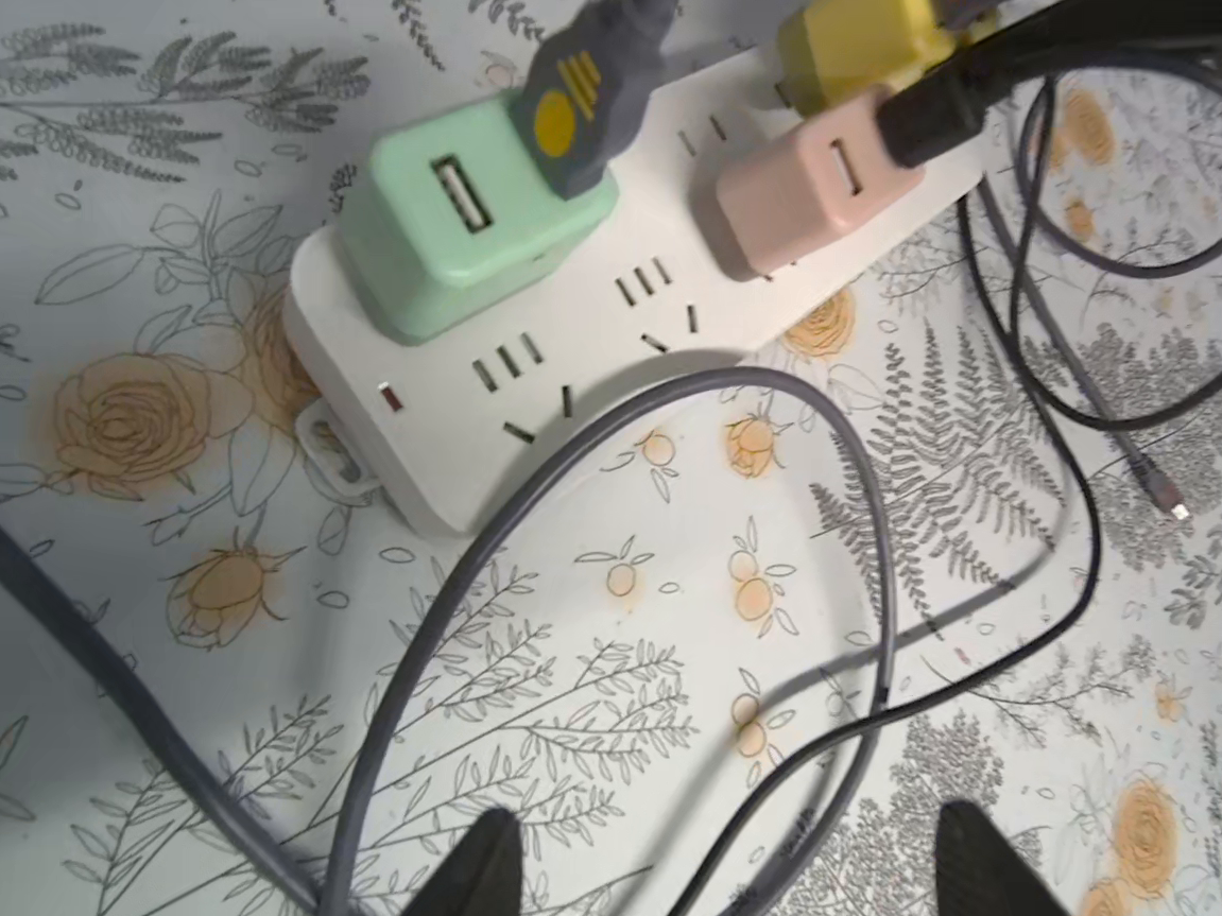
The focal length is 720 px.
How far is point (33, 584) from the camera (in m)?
0.139
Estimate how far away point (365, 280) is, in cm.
14.3
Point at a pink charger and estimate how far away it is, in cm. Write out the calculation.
Location: (826, 178)
Opposite edges: (730, 226), (886, 147)
Apparent span = √((886 - 730)² + (226 - 147)²) = 175 px
True span ≈ 4.2 cm
Depth = focal length · true span / apparent span = 720 · 4.2 / 175 = 17.3 cm
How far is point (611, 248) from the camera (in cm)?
18.1
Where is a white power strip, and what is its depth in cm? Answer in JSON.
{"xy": [458, 409], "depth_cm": 15.6}
